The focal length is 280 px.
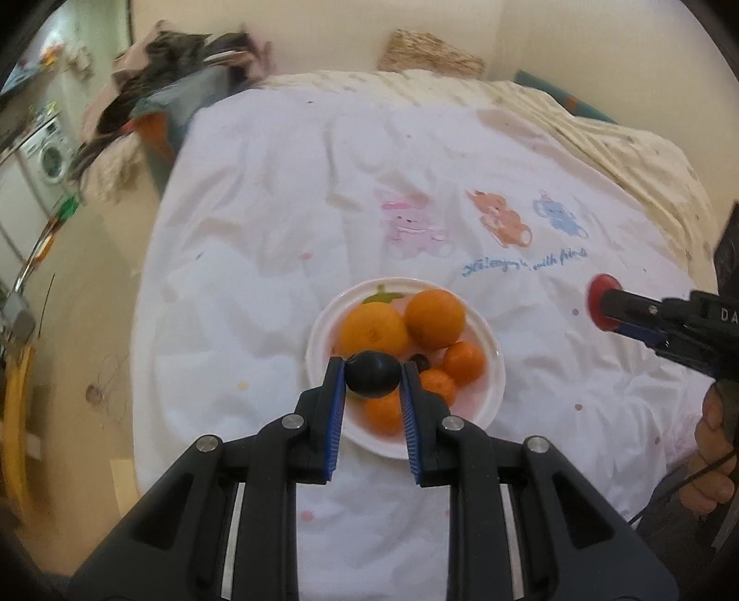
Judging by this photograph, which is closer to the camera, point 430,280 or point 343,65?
point 430,280

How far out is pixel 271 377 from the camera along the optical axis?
0.806 ft

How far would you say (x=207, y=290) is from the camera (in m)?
0.279

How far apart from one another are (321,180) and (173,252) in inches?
9.92

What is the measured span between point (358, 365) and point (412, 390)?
0.025 metres

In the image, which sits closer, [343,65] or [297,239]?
[297,239]

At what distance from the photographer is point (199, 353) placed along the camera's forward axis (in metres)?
0.237

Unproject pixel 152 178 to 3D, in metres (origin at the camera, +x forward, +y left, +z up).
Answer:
(0.357, 0.383, 0.207)

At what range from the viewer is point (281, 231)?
356 mm

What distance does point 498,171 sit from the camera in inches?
20.56

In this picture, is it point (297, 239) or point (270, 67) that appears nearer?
point (297, 239)

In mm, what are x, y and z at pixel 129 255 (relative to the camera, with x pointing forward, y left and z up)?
(672, 785, 133)

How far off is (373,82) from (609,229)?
883mm

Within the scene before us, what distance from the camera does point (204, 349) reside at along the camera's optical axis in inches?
9.47

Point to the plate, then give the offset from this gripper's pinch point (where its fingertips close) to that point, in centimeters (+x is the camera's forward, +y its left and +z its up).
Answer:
[493, 370], offset (13.9, -12.7, -4.2)

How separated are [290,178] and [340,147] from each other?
0.131m

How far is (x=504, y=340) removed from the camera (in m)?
0.301

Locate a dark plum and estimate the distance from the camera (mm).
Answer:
(372,373), 109 mm

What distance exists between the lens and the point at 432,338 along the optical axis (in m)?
0.269
